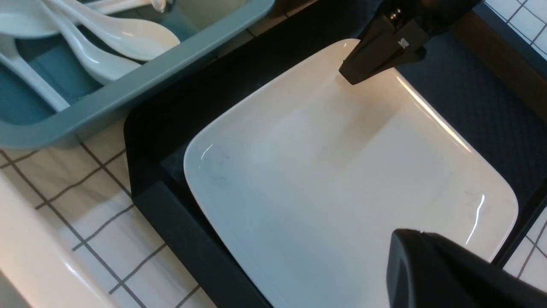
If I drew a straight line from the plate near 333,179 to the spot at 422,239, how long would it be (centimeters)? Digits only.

22.4

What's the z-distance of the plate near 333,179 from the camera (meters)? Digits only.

0.330

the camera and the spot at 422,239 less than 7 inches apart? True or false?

True.

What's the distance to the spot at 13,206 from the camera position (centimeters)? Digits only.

14.6

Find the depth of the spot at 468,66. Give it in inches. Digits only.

16.6

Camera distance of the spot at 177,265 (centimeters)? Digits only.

27.6

